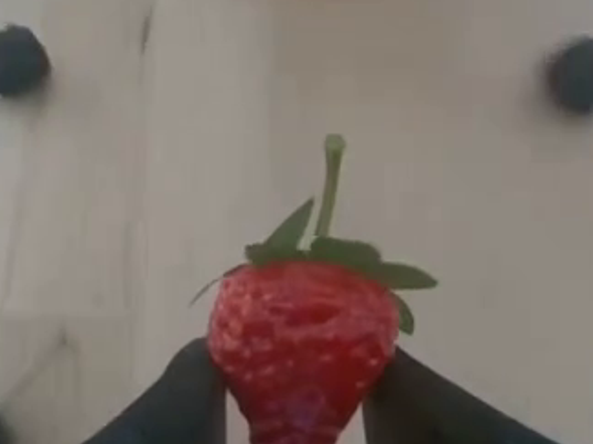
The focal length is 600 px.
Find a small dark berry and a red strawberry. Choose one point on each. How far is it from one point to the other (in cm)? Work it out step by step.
Small dark berry: at (15, 66), depth ≈ 21.2 cm
Red strawberry: at (308, 317), depth ≈ 8.6 cm
Offset across the image ≈ 12.3 cm
Depth offset = 21.2 − 8.6 = 12.6 cm
Distance = √(offset across the image² + depth offset²) = √(12.3² + 12.6²) = 17.6 cm
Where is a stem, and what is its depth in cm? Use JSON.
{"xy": [334, 143], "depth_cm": 21.3}
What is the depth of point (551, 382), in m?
0.181
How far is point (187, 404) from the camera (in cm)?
8.0
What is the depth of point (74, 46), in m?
0.232
